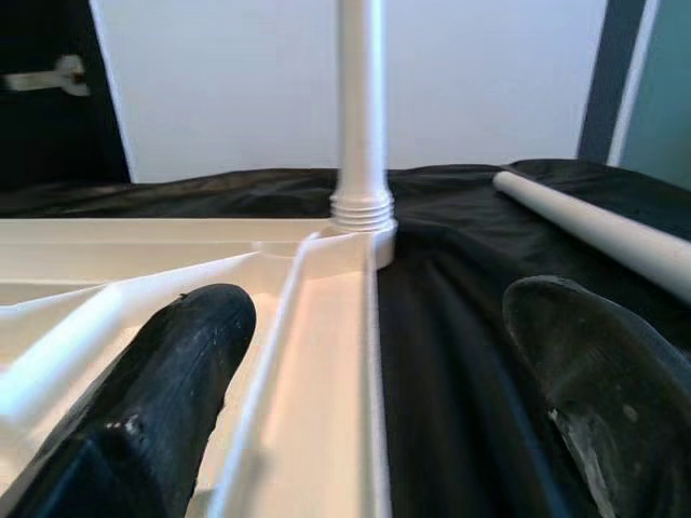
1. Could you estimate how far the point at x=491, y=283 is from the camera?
30.0 centimetres
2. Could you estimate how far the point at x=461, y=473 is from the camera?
16.2 centimetres
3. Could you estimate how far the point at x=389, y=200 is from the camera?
37.0 centimetres
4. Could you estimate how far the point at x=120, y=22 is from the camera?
64.3 centimetres
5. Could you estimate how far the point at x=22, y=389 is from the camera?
19.2 centimetres
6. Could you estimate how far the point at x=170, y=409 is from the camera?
6.2 centimetres
